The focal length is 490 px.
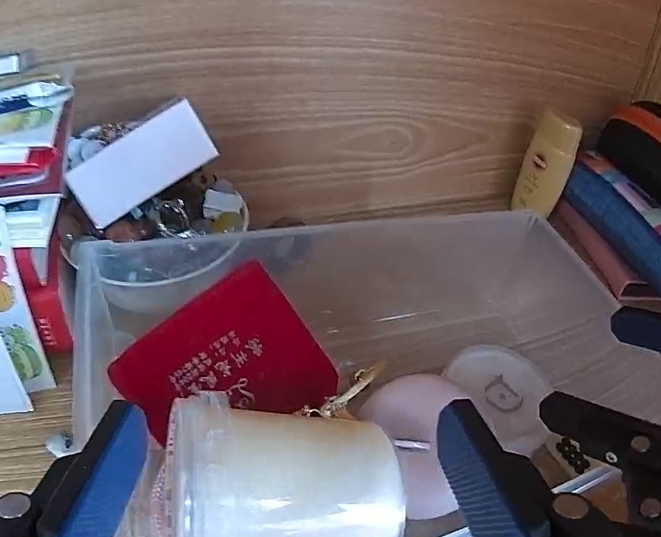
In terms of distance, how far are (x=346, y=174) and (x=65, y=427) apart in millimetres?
256

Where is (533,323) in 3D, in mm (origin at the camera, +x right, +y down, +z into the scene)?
(130, 34, 291)

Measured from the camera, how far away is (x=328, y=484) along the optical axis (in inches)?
4.90

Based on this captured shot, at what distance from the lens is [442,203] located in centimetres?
41.5

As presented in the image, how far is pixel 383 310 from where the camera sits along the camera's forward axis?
0.29 metres

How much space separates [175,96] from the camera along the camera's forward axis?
0.894ft

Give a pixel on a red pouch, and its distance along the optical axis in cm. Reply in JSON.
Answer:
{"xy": [222, 356], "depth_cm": 18.9}

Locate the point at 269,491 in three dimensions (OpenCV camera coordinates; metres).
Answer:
(-0.015, 0.058, 0.118)

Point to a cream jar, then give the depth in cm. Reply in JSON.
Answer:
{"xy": [285, 499], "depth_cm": 11.8}

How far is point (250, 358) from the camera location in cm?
19.4

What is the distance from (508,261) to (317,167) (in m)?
0.15

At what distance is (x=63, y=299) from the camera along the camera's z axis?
0.21 metres

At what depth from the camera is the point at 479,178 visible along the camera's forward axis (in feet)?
1.37

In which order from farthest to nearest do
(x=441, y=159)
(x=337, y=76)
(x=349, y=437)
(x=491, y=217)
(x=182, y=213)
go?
(x=441, y=159), (x=337, y=76), (x=491, y=217), (x=182, y=213), (x=349, y=437)

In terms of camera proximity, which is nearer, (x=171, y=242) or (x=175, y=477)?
(x=175, y=477)

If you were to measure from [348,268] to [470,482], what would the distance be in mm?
174

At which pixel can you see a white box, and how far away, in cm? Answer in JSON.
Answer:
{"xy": [142, 161], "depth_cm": 21.8}

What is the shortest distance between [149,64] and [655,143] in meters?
0.39

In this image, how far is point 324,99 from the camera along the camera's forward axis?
0.31 meters

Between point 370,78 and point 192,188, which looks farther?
point 370,78
